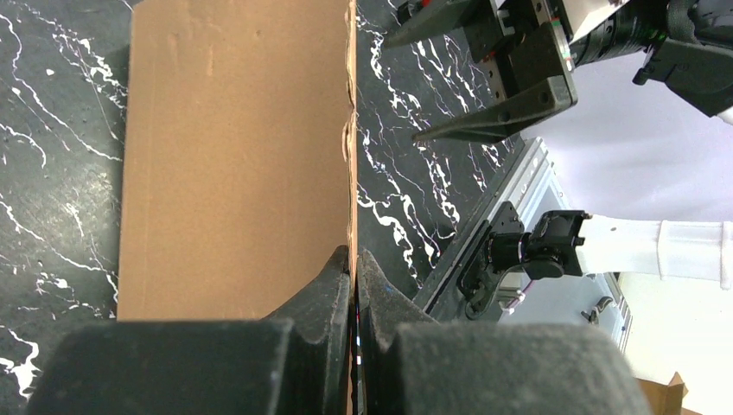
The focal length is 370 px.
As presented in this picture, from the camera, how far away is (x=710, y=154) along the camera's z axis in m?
0.60

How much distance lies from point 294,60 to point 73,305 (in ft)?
0.84

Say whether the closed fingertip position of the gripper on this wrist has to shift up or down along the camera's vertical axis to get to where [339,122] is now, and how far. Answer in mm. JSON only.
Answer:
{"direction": "up", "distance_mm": 55}

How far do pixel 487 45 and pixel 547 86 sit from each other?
9.4cm

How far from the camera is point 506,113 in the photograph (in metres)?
0.28

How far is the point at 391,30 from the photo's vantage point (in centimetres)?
52.7

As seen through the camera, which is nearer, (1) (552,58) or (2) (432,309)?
(1) (552,58)

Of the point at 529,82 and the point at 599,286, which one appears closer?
the point at 529,82

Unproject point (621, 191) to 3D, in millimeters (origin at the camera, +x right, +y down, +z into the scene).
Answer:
(514, -39, 728)

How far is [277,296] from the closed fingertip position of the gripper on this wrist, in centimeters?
4.3

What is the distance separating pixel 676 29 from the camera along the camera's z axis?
26.8 centimetres

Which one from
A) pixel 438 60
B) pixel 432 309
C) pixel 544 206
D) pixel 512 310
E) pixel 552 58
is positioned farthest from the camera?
pixel 544 206

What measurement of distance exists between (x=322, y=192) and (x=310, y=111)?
0.04m

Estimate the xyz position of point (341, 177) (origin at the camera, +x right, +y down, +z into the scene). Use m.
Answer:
(-0.007, -0.014, 0.152)

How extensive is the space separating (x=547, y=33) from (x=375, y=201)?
0.883 feet

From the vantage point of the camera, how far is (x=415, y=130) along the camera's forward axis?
53.5 cm

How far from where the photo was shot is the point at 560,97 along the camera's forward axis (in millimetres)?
247

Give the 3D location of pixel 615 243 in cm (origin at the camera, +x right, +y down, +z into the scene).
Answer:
(31.1, 3.9, 44.9)

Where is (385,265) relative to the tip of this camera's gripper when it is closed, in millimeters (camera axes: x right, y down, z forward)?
(35, 51, 324)

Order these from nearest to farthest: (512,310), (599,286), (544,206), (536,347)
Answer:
(536,347) → (512,310) → (544,206) → (599,286)

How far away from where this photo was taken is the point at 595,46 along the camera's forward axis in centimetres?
29.1

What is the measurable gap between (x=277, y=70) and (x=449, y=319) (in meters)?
0.45

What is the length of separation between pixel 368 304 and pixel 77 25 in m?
0.36

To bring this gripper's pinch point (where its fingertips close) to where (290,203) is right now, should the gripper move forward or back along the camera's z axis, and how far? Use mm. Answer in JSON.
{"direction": "forward", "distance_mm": 19}

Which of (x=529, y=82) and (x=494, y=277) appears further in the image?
(x=494, y=277)

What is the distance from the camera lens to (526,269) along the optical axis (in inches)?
21.31

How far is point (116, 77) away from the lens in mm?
313
